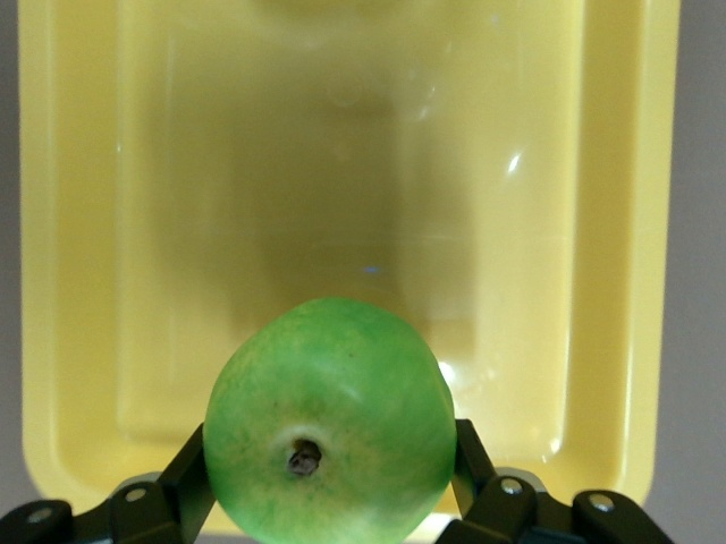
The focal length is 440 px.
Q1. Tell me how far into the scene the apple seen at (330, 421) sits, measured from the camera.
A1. About 11.6 centimeters from the camera.

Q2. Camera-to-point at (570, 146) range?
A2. Maybe 19.8 centimeters.

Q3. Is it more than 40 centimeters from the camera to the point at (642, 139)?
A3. no

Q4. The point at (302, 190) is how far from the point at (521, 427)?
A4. approx 14.9 centimeters

